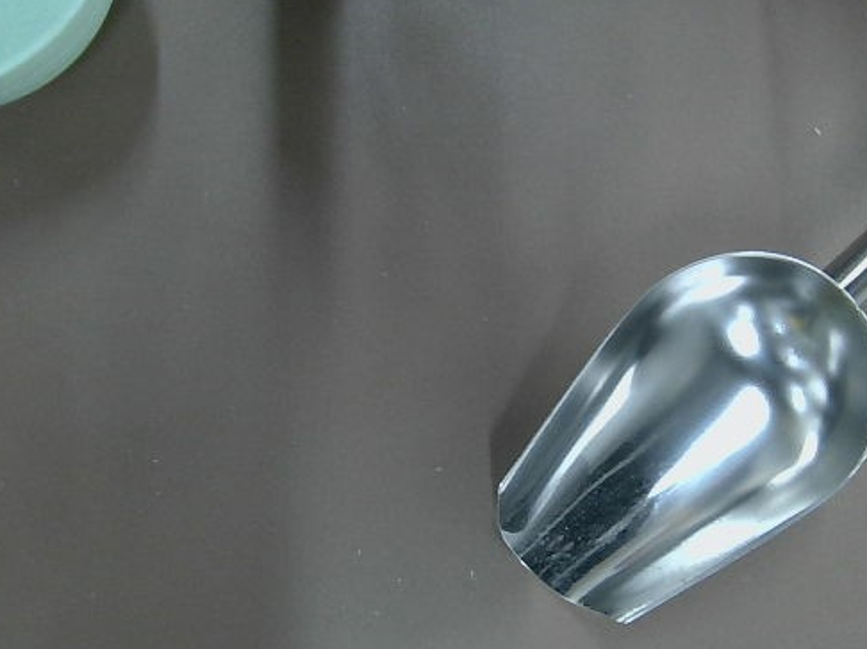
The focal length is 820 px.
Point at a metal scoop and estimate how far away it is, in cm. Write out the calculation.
Position in the image: (693, 443)
Edge pixels: (725, 253), (862, 461)
Size in the image = sqrt((862 - 725)^2 + (461 - 253)^2) = 249 px
Actual size ≈ 8.9 cm
Distance = focal length * actual size / size in the image = 820 * 8.9 / 249 = 29.3 cm
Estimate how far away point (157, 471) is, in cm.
30.8
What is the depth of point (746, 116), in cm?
33.2
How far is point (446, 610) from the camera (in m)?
0.317
